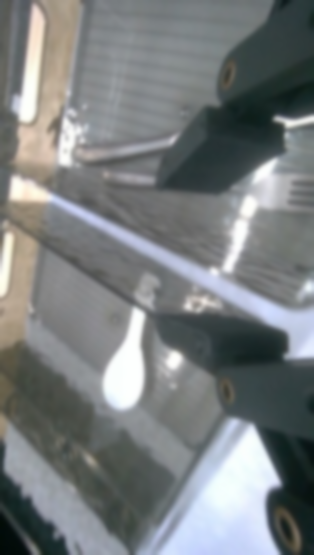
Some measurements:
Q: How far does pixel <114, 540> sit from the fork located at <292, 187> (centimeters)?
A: about 43.7 centimetres
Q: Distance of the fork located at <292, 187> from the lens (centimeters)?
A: about 18.2 centimetres
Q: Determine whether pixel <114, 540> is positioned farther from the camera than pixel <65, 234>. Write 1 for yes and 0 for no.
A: 1
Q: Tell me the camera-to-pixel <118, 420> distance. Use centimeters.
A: about 27.0 centimetres
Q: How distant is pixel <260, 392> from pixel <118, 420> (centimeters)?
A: about 24.9 centimetres
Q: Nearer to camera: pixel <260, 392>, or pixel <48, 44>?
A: pixel <260, 392>
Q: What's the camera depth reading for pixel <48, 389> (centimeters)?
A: about 27.7 centimetres
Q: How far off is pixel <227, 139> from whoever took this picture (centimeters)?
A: about 7.0 centimetres
